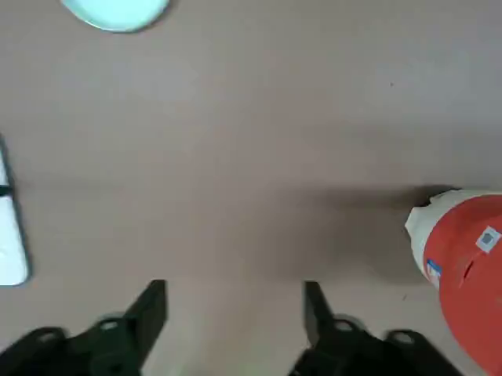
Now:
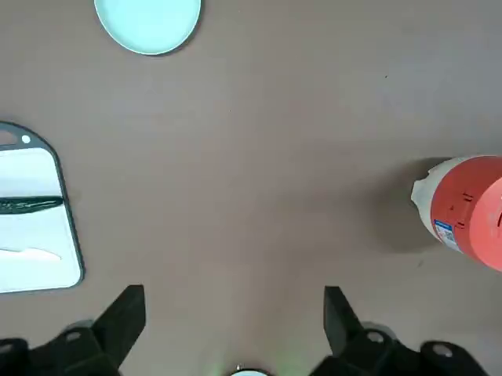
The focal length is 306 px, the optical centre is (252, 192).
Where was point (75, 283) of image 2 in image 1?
[21, 281]
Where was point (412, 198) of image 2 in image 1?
[406, 226]
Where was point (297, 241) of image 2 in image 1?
[271, 261]
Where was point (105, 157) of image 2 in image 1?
[58, 145]
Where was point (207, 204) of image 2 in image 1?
[173, 210]
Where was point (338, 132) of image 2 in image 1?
[330, 144]
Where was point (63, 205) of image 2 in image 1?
[8, 196]
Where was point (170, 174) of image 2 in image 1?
[132, 172]
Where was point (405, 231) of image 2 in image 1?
[394, 262]
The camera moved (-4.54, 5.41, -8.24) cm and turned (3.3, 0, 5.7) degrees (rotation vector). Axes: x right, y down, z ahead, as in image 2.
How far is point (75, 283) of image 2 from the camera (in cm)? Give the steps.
Match in image 1: (21, 281)
Lens distortion: small
Corrected for the turn = (21, 281) rotated by (-3.3, 0, -5.7) degrees = (27, 324)
Shift in x = 27 - 75 = -48 px
Pixels from centre = 27 - 252 = -225 px
Depth = (focal length × move right - pixels from centre × move ahead) / shift = (306 × (-4.54) - (-225) × (-8.24)) / (-48) = (-1389.24 - 1854) / (-48) = -3243.24 / (-48) = 67.6 cm
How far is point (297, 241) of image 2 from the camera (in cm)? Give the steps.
Match in image 1: (271, 261)
Lens distortion: small
Corrected for the turn = (271, 261) rotated by (-3.3, 0, -5.7) degrees = (279, 277)
Shift in y = 277 - 241 = 36 px
Pixels from centre = 277 - 192 = 85 px
Depth = (focal length × move down - pixels from centre × move ahead) / shift = (306 × 5.41 - 85 × (-8.24)) / 36 = (1655.46 - (-700.4)) / 36 = 2355.86 / 36 = 65.4 cm
